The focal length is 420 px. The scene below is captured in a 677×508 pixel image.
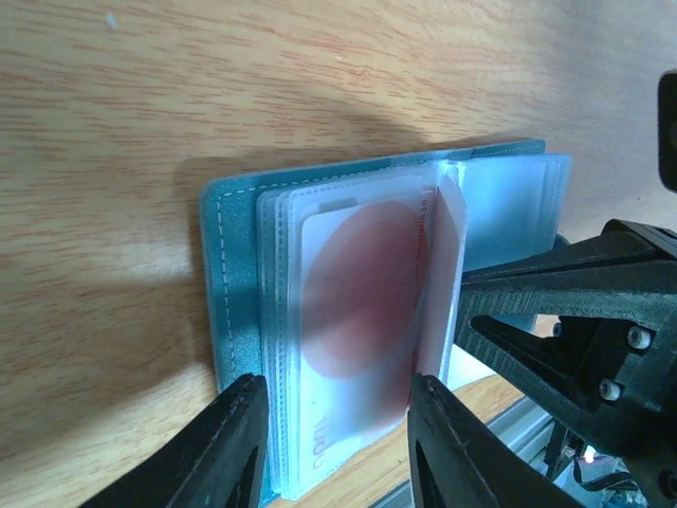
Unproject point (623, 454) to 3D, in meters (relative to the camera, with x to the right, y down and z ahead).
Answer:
(0.095, 0.067, 0.135)

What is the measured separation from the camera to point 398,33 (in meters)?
0.11

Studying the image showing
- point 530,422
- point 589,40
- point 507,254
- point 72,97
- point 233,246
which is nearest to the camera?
point 72,97

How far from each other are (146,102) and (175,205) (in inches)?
0.83

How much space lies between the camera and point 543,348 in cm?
15.9

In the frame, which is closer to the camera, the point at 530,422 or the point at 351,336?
the point at 351,336

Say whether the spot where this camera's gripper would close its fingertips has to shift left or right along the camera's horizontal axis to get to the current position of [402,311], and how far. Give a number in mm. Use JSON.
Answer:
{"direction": "right", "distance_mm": 20}

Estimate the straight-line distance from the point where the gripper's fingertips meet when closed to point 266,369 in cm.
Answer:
2.2

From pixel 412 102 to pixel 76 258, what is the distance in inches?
3.85

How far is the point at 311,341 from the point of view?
106 mm

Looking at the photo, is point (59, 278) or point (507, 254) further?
point (507, 254)

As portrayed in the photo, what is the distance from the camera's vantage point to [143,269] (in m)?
0.09

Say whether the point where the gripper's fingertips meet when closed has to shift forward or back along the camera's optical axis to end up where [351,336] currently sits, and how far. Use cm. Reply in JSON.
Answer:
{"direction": "forward", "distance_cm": 2.0}

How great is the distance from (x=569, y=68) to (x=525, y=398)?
21.2 cm

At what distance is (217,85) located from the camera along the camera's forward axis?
8.6 centimetres

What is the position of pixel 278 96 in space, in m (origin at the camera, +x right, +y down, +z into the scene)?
(-0.013, -0.036, 0.096)

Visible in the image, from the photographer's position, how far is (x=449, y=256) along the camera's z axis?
0.383 feet

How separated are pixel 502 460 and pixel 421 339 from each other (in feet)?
0.25

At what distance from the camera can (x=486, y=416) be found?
0.795 feet

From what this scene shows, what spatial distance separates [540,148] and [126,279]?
0.566 feet

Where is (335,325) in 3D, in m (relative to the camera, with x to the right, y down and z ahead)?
(0.000, 0.020, 0.110)

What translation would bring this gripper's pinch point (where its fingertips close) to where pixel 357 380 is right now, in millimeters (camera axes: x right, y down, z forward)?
(6, 5, 27)

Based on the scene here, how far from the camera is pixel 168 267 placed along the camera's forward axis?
91mm

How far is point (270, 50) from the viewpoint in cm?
9.1

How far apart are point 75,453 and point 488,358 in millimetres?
122

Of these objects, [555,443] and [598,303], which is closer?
[598,303]

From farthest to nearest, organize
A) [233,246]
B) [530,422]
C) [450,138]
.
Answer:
[530,422], [450,138], [233,246]
